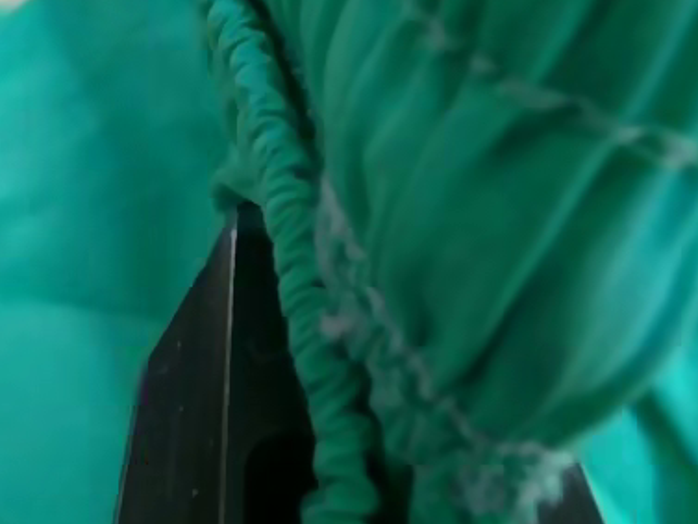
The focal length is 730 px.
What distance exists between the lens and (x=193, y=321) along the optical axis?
2.58 inches

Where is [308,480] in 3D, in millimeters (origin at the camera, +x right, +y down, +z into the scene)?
(-3, 18, 62)

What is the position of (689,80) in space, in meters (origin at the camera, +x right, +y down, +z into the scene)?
(0.024, -0.013, 0.052)

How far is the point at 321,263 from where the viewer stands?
6.4 centimetres

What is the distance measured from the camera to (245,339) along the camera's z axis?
0.206 feet

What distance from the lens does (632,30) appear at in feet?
0.169

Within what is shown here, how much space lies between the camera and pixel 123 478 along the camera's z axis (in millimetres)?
60

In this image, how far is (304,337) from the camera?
2.46 inches

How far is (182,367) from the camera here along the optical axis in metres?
0.064

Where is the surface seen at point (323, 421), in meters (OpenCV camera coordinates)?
(-0.002, 0.013, 0.060)

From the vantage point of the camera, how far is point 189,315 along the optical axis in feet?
0.217

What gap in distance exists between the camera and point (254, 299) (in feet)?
0.213
